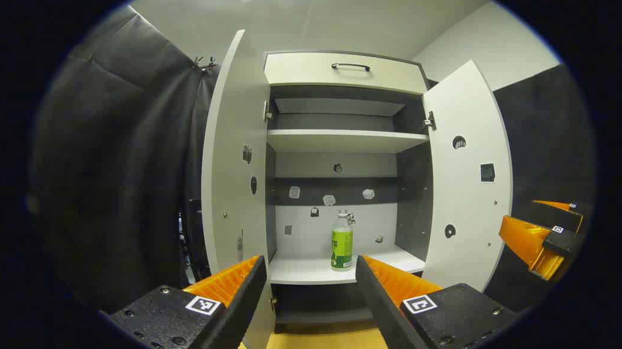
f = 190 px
Q: Of the surface at (394,65) and the surface at (289,288), which sits deeper in the scene?
A: surface at (289,288)
Q: What is the distance between the camera and the surface at (375,276)? [metres] Number only.
A: 0.105
Q: Could you figure out which of the surface at (213,172) and the surface at (291,82) is farther away?
A: surface at (291,82)
Q: How far off is the surface at (335,34) from whoever took this picture? [metres] Number only.
A: 1.542
Q: Could you work out the distance between the surface at (394,65) and the surface at (315,229)? [metres] Number only.
A: 0.712
Q: I'd like the distance from the camera to the surface at (315,229). [metres] Number only.
A: 0.688
